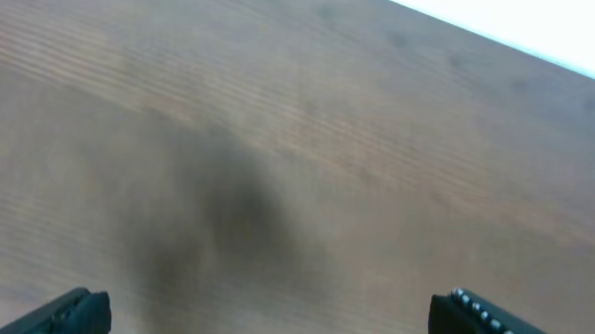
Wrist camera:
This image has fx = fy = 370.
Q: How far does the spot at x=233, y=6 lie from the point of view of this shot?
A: 465 mm
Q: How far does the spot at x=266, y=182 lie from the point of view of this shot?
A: 351 mm
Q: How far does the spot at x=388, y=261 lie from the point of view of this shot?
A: 350 mm
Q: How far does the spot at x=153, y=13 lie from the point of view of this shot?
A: 417 mm
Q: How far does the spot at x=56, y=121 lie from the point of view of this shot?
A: 314 mm
